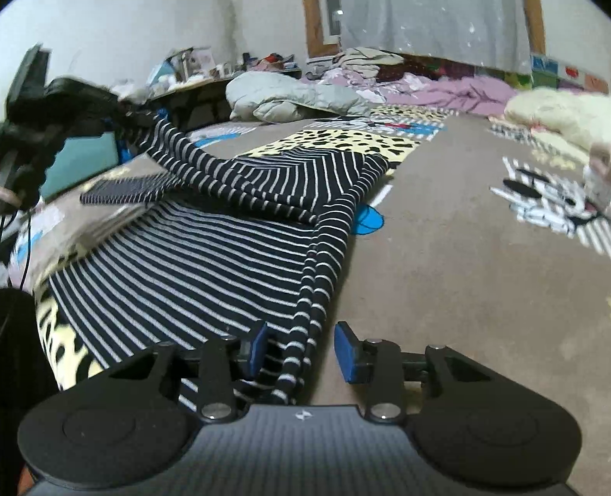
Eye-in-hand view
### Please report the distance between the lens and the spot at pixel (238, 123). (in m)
0.890 m

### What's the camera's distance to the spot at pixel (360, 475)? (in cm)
3.8 cm

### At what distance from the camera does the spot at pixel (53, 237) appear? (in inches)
13.5 in

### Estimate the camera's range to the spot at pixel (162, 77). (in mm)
1288 mm

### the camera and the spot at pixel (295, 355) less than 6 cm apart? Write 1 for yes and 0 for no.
0

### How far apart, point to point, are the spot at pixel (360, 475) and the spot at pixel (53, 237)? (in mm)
527 mm

